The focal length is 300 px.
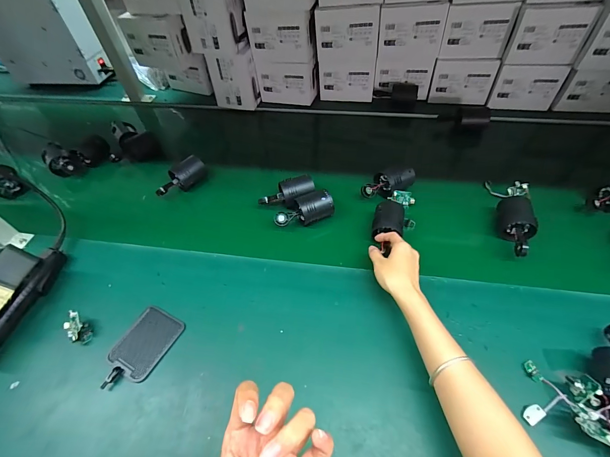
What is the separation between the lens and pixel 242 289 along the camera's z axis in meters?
0.520

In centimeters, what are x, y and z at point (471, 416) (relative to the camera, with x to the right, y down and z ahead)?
(17.4, 19.7, 31.4)

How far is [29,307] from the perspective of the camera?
50.3 cm

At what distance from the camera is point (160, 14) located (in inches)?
29.48

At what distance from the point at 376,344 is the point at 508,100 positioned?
77.0cm

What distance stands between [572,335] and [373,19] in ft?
2.475

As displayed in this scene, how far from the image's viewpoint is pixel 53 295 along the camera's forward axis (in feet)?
1.730

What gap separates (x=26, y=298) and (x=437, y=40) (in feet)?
3.351

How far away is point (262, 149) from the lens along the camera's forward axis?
1002 mm

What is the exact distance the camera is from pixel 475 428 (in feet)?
1.011

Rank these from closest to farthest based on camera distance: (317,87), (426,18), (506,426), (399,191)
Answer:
(506,426)
(399,191)
(426,18)
(317,87)

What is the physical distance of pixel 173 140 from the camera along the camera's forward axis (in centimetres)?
108.0

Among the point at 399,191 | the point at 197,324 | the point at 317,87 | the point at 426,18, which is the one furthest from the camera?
the point at 317,87

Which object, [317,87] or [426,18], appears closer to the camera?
[426,18]

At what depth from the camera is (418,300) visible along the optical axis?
403 millimetres

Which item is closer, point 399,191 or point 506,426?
point 506,426

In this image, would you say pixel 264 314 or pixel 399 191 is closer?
pixel 264 314

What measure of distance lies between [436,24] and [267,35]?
415mm

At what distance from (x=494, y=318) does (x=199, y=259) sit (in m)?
0.501

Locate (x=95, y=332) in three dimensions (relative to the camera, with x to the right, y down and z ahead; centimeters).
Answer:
(-33.6, 16.7, 48.5)

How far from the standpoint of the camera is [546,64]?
740 mm

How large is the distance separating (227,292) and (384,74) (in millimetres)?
730

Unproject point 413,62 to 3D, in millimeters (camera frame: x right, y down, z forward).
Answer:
(291, -444, 806)
